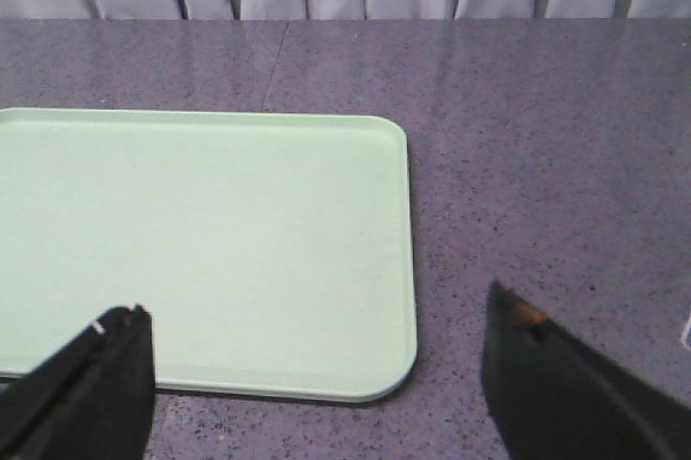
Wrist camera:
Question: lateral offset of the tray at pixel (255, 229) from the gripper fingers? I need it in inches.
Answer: Left by 1.4 in.

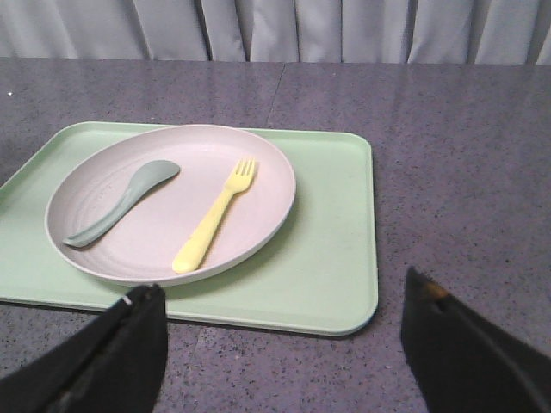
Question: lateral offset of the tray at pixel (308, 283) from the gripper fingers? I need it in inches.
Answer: Right by 0.9 in.

